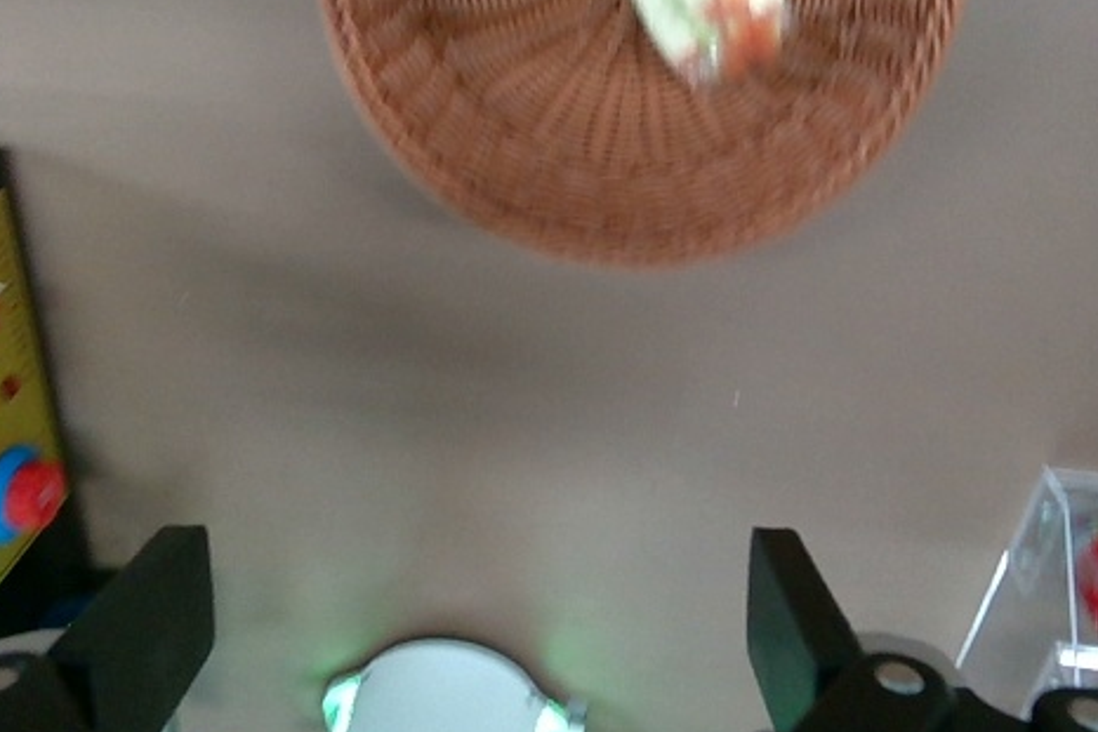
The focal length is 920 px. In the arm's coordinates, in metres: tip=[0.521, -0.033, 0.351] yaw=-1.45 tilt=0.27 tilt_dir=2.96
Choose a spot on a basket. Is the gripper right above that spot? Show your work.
Basket: at (434, 27)
Where the gripper would land: (580, 76)
Error right in the picture ≈ -0.076 m
Error up in the picture ≈ 0.025 m
Picture right, in the arm's axes = (cos(yaw), sin(yaw)) = (cos(-1.45), sin(-1.45)) = (0.121, -0.993)
Picture up, in the arm's axes = (-sin(yaw), cos(yaw)) = (0.993, 0.121)
Move = error right × picture right + error up × picture up = -0.076 × (0.121, -0.993) + 0.025 × (0.993, 0.121) = (0.016, 0.078) m
Goal = tip + move = (0.521, -0.033) + (0.016, 0.078) = (0.537, 0.045) m
Distance to move = √(0.016² + 0.078²) = 0.080 m
Lined up (within 0.02 m)? 0.080 ≥ 0.02, so no
